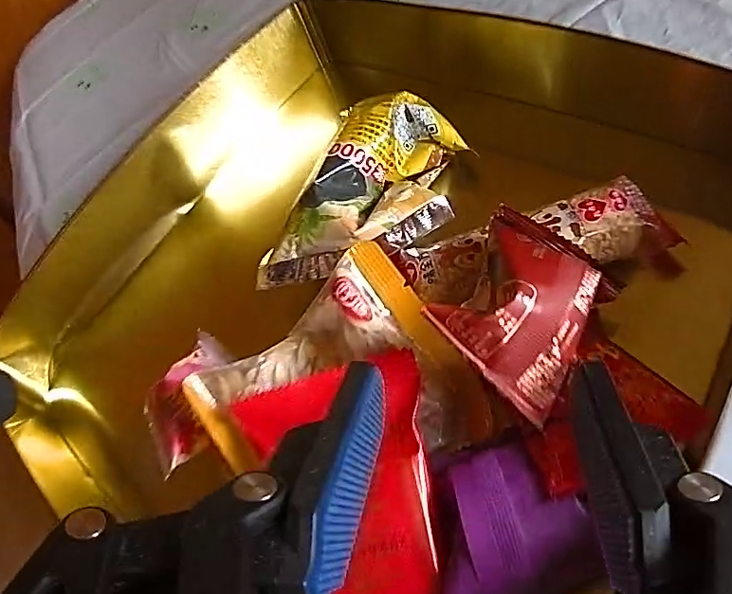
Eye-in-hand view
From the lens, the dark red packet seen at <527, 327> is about 17.2 cm away.
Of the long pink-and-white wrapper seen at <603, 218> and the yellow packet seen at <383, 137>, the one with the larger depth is the yellow packet.
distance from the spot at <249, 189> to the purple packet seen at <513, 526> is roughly 22.2 cm
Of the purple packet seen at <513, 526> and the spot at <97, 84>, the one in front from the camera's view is the purple packet seen at <513, 526>.
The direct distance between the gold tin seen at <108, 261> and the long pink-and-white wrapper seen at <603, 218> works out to 24.3 cm.
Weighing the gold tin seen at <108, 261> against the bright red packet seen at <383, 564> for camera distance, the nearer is the bright red packet.
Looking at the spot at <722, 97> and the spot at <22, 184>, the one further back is the spot at <22, 184>.
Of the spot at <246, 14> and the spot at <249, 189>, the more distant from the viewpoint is the spot at <246, 14>.
